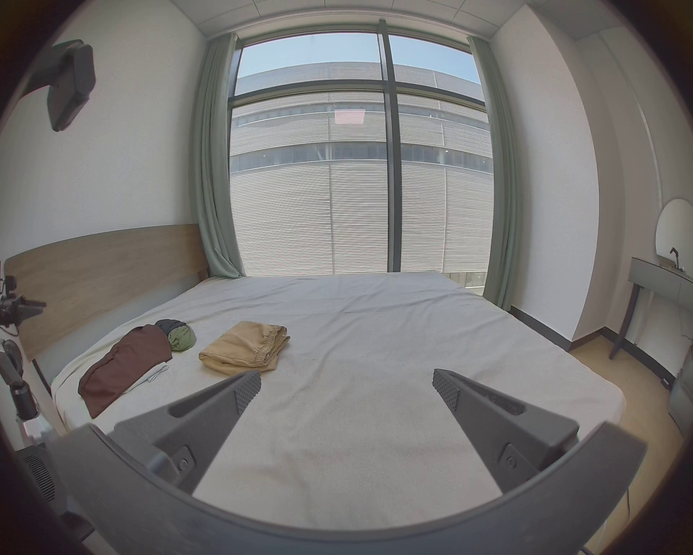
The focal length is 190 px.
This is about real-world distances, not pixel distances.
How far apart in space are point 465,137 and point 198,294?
240.9 cm

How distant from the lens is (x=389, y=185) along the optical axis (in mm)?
1385

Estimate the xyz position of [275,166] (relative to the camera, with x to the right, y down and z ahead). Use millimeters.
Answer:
(-587, -933, 1362)

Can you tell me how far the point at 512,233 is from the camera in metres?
1.216

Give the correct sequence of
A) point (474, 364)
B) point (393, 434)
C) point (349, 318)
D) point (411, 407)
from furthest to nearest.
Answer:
point (349, 318)
point (474, 364)
point (411, 407)
point (393, 434)

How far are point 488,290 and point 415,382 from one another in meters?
1.505

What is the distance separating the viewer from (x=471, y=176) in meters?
1.292

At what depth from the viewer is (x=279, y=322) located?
0.739 m

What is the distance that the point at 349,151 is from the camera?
1362mm

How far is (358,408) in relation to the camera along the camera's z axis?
0.353 meters

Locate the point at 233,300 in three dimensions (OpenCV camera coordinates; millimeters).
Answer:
(-626, 121, 945)

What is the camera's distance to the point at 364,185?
1.440m

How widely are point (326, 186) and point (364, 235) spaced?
0.512 m

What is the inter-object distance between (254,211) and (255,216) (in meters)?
0.042

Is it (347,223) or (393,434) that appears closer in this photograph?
(393,434)

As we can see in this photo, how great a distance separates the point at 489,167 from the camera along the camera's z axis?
1.256 metres

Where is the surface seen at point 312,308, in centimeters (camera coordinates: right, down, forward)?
(-15.8, 13.7, 86.5)

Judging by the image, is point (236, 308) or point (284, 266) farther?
point (284, 266)

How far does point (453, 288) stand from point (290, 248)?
4.160 feet

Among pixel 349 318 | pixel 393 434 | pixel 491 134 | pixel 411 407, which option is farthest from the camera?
pixel 491 134

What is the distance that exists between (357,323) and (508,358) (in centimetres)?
53.5

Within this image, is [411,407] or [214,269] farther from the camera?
[214,269]

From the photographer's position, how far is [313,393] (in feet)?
1.303
